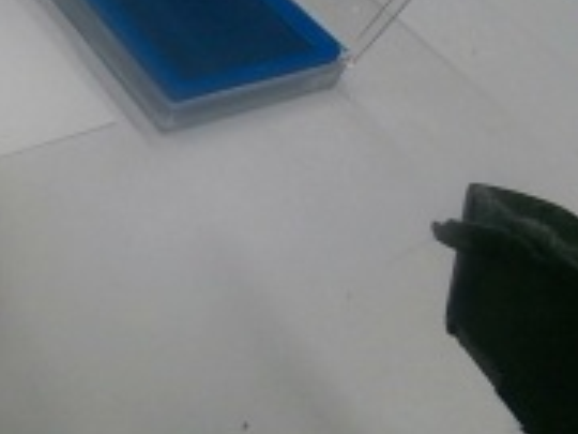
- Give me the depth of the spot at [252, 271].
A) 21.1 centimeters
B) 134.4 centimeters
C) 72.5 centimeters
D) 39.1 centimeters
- A
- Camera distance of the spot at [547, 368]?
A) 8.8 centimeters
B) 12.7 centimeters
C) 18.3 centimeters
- A
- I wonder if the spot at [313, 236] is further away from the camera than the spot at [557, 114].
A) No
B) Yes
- A
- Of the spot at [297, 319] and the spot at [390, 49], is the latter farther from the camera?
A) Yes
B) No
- A
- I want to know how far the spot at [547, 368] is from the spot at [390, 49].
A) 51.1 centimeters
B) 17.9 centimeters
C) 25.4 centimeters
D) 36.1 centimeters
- C
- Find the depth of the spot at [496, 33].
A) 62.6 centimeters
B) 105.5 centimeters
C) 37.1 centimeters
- C
